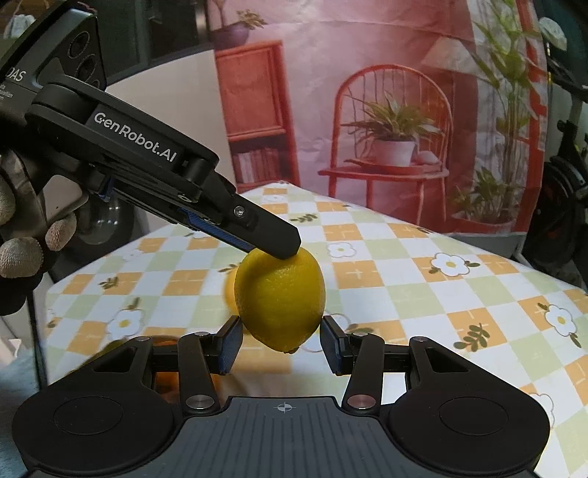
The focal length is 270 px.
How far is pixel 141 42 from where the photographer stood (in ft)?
3.024

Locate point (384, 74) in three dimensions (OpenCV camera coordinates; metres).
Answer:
(0.306, -0.547, 0.645)

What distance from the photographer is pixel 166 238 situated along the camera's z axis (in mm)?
464

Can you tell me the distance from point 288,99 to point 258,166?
0.237 m

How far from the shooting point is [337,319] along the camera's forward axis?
267 millimetres

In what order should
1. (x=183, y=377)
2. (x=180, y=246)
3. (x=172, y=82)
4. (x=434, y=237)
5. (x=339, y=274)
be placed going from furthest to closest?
(x=172, y=82)
(x=180, y=246)
(x=434, y=237)
(x=339, y=274)
(x=183, y=377)

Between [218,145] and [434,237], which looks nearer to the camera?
[434,237]

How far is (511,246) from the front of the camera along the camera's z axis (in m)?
0.898

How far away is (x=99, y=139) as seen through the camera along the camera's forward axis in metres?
0.069

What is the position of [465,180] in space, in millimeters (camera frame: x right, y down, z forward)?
(655, -275, 792)

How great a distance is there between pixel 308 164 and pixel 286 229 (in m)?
0.754

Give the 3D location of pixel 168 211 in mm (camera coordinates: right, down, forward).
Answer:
(-71, -29, 160)

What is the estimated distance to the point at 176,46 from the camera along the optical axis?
0.961 m

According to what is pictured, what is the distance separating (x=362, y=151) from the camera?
2.600 feet

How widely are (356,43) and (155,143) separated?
83.0cm

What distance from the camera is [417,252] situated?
35.0 cm

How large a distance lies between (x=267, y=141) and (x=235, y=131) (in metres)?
0.104

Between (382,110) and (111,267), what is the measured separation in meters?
0.815

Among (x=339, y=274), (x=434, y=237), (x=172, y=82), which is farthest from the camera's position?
(x=172, y=82)

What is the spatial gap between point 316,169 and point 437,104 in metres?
0.469

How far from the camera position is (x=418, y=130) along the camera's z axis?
0.728 m

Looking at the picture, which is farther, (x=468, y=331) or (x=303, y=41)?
(x=303, y=41)

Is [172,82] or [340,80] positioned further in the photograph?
[172,82]
